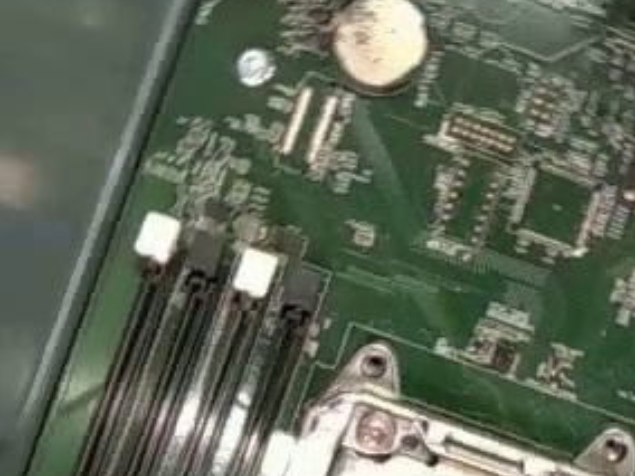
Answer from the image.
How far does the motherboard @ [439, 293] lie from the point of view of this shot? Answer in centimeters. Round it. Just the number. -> 19
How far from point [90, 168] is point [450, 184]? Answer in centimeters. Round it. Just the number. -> 7
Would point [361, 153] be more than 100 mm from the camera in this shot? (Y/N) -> Y
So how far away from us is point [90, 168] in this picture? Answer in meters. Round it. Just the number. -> 0.18
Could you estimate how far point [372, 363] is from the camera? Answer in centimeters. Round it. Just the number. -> 19
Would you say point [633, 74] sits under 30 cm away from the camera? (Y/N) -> Y
